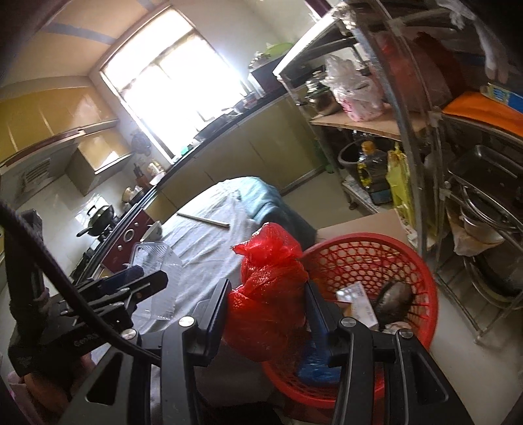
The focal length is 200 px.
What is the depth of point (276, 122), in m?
1.360
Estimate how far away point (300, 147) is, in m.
1.477
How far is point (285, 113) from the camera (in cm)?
132.4
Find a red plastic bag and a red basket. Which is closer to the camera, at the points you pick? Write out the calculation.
Red plastic bag: pixel (265, 307), depth ~ 10.4 cm
Red basket: pixel (371, 259), depth ~ 27.9 cm
Depths: 10.4 < 27.9
Answer: red plastic bag
